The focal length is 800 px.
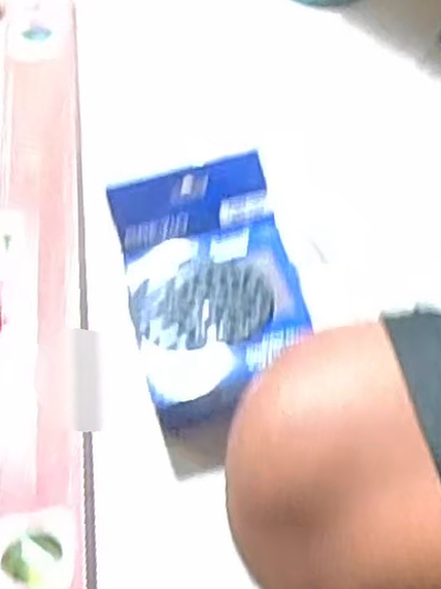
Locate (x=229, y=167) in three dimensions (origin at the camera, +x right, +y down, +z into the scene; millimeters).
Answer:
(6, -82, 519)

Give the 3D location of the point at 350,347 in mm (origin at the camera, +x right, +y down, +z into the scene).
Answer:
(63, 25, 382)

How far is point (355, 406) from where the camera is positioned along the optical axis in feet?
1.115

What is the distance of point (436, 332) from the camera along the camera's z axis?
14.51 inches

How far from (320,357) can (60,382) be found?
8.45 inches

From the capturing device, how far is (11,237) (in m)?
0.585

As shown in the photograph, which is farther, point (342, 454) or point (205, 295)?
point (205, 295)

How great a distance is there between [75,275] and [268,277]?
143 mm

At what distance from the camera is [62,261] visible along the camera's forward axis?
22.31 inches

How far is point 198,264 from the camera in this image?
0.516m

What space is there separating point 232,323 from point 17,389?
15.2 centimetres

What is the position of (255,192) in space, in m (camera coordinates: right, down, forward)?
(0.023, -0.067, 0.524)

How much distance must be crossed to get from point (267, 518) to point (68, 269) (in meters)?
0.272

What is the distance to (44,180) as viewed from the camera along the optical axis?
24.35 inches

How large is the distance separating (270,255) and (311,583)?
0.223 metres

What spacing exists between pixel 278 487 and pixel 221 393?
0.466 feet

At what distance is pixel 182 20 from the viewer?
921 millimetres

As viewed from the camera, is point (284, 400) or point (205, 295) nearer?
point (284, 400)

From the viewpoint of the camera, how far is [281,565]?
1.160 ft

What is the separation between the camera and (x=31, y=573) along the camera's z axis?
0.472 m
